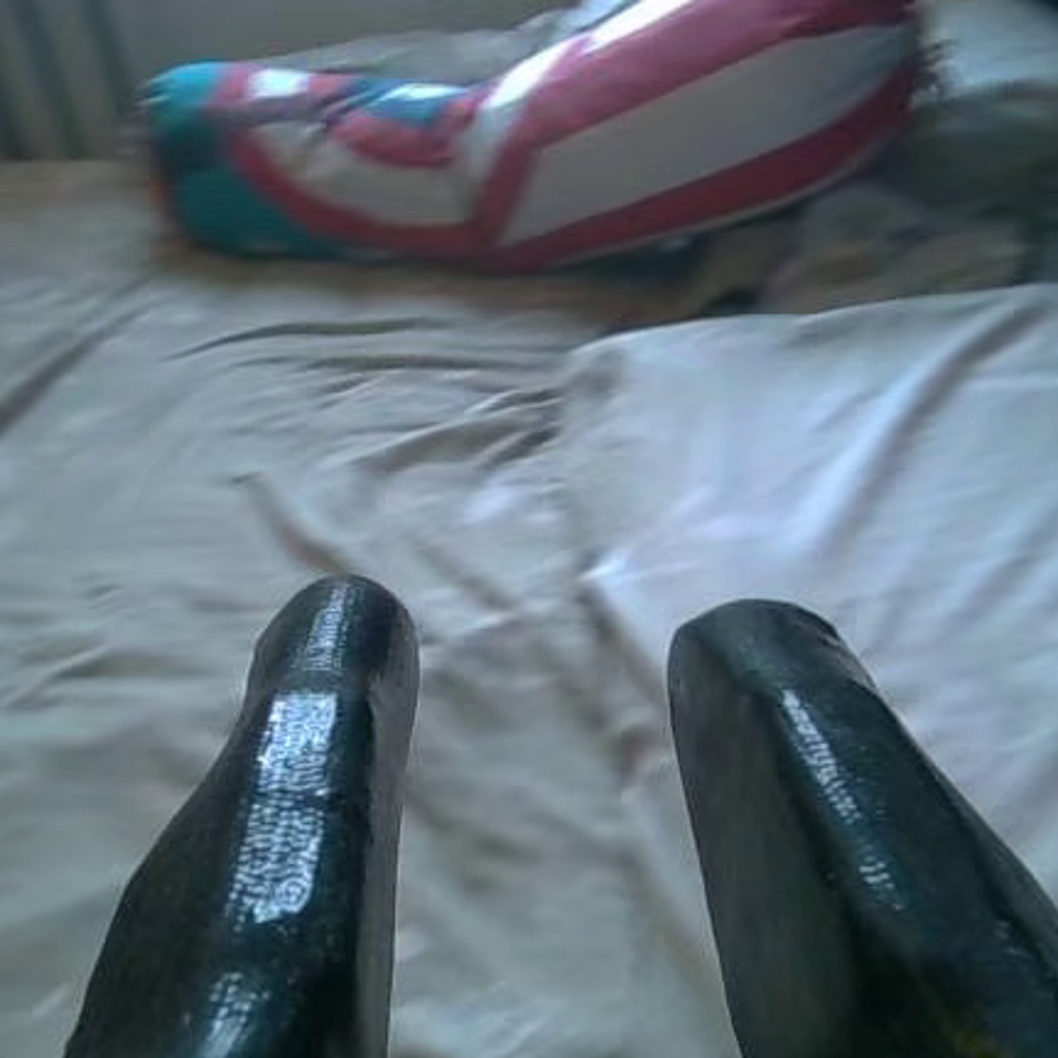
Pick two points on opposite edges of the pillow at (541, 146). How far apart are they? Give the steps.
True size ≈ 19.6 cm
Edges: (528, 57), (558, 263)
Apparent size = √((558 − 528)² + (263 − 57)²) = 208 px
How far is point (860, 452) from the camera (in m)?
0.560
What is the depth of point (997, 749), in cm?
37.1
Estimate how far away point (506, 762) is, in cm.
52.3
